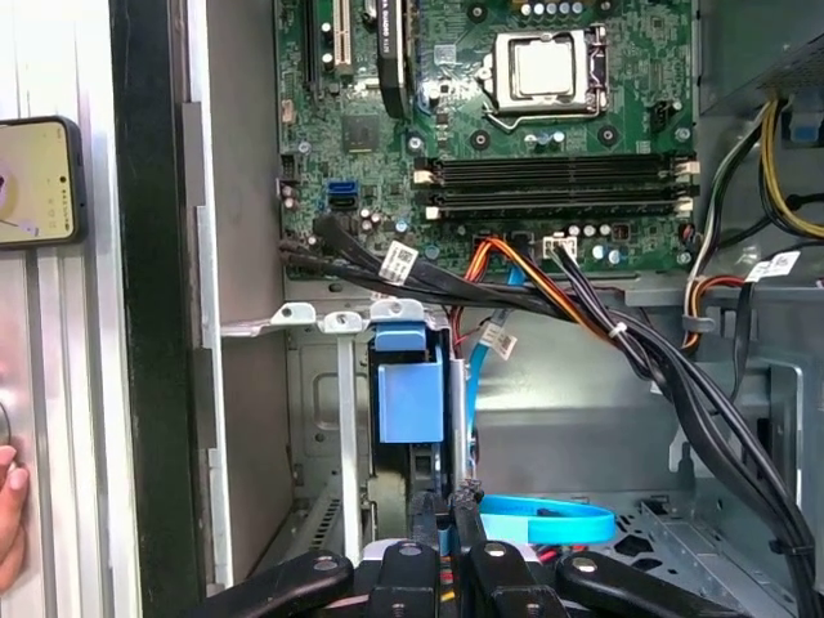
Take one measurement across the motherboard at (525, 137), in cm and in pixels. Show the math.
Physical span ≈ 24.4 cm
Edges: (278, 137), (693, 137)
Span in pixels = 693 − 278 = 415 px
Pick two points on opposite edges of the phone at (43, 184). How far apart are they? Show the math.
Physical span ≈ 7.9 cm
Edges: (43, 117), (43, 245)
Span in pixels = 245 − 117 = 128 px
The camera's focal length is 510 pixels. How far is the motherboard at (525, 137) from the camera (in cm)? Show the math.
Distance = focal length × physical span / span in pixels = 510 × 24.4 / 415 = 30.0 cm
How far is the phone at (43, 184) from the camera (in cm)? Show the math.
Distance = focal length × physical span / span in pixels = 510 × 7.9 / 128 = 31.5 cm
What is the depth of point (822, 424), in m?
0.16
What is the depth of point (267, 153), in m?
0.28
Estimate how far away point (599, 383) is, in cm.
32.3
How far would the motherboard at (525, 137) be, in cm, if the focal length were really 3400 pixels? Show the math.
Distance = focal length × physical span / span in pixels = 3400 × 24.4 / 415 = 199.9 cm
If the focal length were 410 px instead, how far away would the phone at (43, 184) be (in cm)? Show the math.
Distance = focal length × physical span / span in pixels = 410 × 7.9 / 128 = 25.3 cm
